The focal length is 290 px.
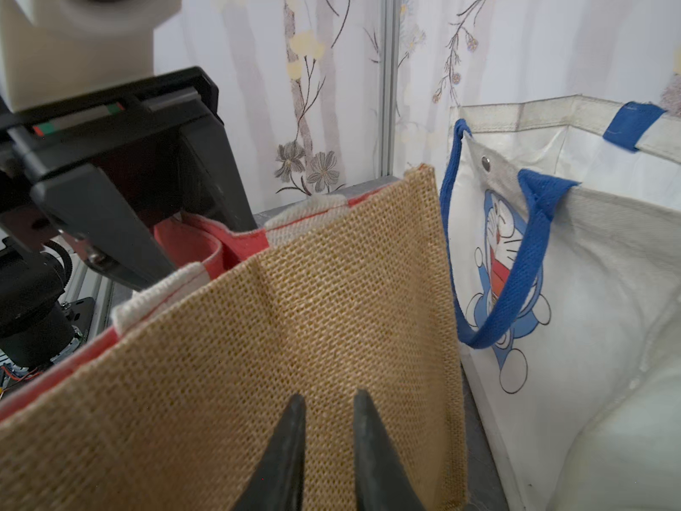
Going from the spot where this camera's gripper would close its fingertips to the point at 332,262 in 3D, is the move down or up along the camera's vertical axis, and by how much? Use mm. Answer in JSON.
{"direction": "up", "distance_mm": 46}

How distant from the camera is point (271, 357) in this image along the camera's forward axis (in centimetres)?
9.4

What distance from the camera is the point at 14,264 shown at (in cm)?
30.0

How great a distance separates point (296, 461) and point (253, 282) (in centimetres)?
4.7

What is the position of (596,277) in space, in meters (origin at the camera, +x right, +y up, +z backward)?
(0.146, -0.012, -0.173)

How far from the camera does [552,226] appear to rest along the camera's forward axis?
0.19 meters

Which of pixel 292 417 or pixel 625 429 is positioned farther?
pixel 625 429

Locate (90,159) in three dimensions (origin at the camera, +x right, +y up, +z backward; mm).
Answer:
(-93, 33, -101)

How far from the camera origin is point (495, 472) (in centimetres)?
26.6

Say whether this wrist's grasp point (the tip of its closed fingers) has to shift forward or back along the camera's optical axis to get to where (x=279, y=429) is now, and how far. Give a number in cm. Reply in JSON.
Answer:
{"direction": "back", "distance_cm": 1.9}

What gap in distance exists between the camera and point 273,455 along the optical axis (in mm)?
68

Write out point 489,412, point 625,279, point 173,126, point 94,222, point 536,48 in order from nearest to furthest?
point 94,222, point 173,126, point 625,279, point 489,412, point 536,48

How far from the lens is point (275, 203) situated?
0.78 metres

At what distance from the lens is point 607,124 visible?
1.043 feet

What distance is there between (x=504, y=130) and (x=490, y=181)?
16.1cm

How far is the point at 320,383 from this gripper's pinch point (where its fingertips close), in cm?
1.0

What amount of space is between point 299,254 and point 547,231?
0.526ft

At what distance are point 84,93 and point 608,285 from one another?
0.26 metres

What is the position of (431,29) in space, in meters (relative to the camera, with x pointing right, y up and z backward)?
(0.201, 0.469, -0.641)

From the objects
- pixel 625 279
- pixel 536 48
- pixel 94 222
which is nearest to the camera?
pixel 94 222

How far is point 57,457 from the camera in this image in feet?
0.20

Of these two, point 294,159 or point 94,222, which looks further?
point 294,159

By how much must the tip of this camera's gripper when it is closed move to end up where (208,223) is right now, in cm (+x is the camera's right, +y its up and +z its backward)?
(-5.7, 6.2, -3.5)

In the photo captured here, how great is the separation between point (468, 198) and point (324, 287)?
0.27 meters

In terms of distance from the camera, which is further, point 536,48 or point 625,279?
point 536,48

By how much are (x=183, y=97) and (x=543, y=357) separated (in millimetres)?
294

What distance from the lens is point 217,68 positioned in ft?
1.98
